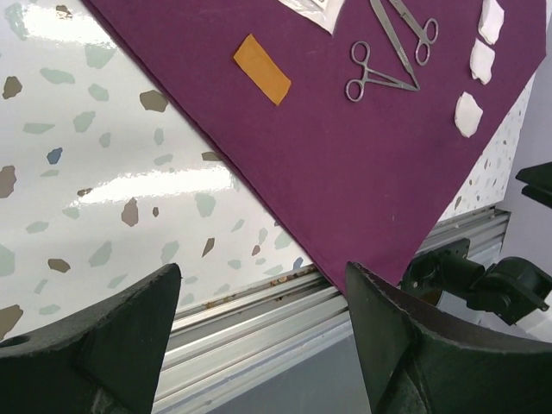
Prompt: Measure longest side of the orange strip.
Response: 2.2 in

Prompt: Which is the more distant of the orange strip and the cloth at (359,178)?
Response: The cloth

